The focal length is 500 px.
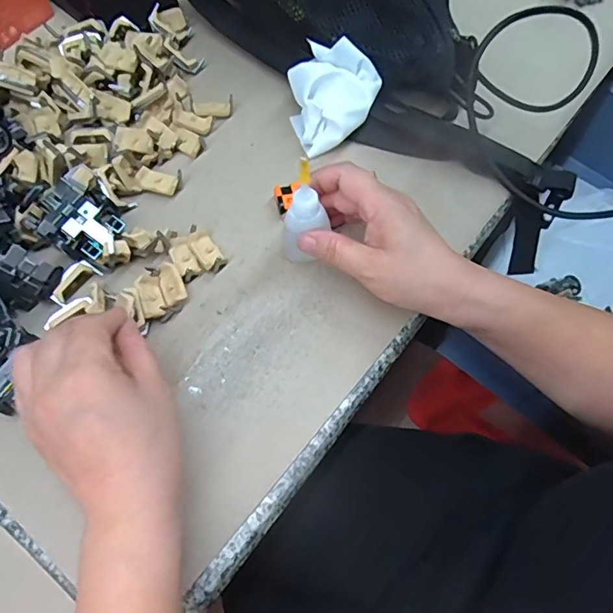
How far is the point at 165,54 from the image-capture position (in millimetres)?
437

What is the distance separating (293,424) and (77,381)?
5.42 inches

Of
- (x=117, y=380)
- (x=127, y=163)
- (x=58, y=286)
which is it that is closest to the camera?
(x=117, y=380)

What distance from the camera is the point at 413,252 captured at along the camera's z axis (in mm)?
305

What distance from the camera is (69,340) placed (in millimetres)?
264

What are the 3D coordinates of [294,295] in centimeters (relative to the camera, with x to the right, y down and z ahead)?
(-0.9, -0.8, 36.2)

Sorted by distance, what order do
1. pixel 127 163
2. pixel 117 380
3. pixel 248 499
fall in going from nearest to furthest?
pixel 117 380 < pixel 248 499 < pixel 127 163

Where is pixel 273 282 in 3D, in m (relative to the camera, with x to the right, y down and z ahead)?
(-0.024, -0.018, 0.363)

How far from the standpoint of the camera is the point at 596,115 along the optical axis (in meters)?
0.69

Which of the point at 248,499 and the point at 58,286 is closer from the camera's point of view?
the point at 248,499

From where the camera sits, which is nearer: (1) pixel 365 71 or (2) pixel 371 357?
(2) pixel 371 357

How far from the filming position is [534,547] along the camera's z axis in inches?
9.98

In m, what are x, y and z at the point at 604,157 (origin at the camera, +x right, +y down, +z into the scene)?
(0.429, -0.214, 0.720)

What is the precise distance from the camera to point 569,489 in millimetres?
262

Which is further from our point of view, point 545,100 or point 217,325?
point 545,100

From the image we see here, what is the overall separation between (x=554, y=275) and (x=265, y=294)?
1.535ft

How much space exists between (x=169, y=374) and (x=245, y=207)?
146 millimetres

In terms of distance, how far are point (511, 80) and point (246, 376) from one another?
31.1 centimetres

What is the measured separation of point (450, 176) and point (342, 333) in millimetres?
170

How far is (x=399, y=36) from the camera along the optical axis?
0.40 m

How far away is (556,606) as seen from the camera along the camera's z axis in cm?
21.3

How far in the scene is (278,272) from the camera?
367 mm

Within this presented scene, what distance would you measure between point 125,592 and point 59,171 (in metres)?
0.29
